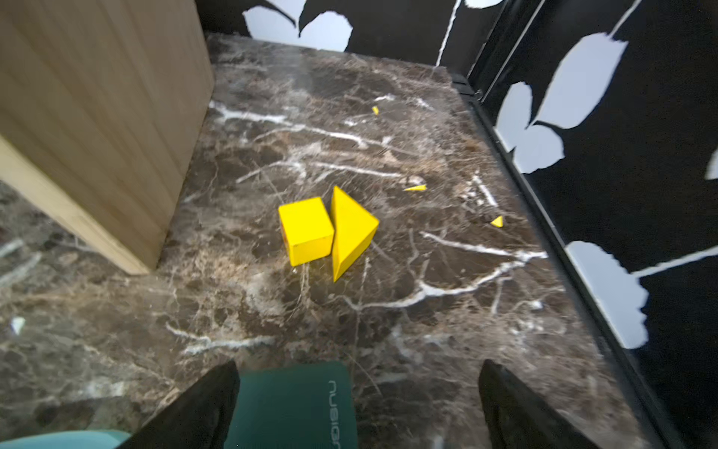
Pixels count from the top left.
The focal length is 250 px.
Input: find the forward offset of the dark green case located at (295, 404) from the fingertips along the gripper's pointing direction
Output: 7 millimeters
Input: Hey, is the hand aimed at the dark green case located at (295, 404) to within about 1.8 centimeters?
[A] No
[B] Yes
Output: A
